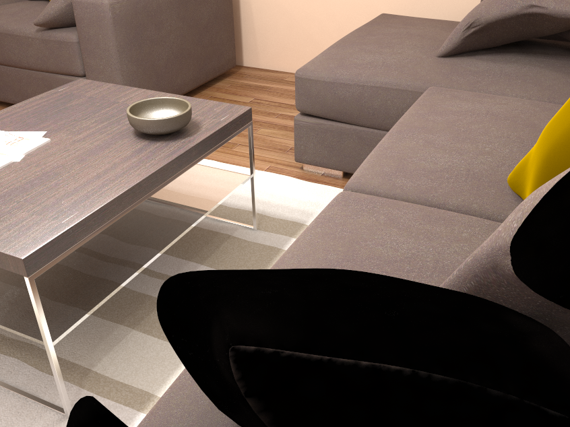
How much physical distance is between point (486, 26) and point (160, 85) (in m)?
1.96

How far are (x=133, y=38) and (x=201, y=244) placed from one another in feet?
4.91

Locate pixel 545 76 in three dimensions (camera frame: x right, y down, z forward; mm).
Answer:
(1106, -582, 2493)

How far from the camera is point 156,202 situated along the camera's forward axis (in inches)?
89.0

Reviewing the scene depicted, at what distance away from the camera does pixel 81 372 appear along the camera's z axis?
1.89 m

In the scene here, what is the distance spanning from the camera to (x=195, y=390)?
109cm

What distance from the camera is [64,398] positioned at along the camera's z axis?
5.55 ft

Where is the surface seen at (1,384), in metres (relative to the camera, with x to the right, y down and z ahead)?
(-0.85, 0.52, 1.84)

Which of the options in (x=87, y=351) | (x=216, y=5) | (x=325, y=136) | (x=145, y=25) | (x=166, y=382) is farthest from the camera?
(x=216, y=5)

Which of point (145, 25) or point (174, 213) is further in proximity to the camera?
point (145, 25)

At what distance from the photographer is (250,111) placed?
2289 millimetres

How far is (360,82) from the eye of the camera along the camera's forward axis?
2.66 m

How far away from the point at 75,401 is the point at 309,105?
1.66m

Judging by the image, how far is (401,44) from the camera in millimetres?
2924

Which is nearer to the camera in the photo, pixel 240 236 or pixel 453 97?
pixel 453 97

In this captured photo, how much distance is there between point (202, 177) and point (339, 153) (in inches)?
30.0

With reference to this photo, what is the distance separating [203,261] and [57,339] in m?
0.81

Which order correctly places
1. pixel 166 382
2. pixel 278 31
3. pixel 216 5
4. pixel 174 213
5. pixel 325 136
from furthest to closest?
pixel 278 31, pixel 216 5, pixel 325 136, pixel 174 213, pixel 166 382

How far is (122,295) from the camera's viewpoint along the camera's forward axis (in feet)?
7.24

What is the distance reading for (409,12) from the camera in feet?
12.7

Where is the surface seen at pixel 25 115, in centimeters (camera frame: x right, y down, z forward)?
(-96, -37, 226)

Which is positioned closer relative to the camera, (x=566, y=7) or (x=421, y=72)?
(x=566, y=7)

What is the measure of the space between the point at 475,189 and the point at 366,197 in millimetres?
312
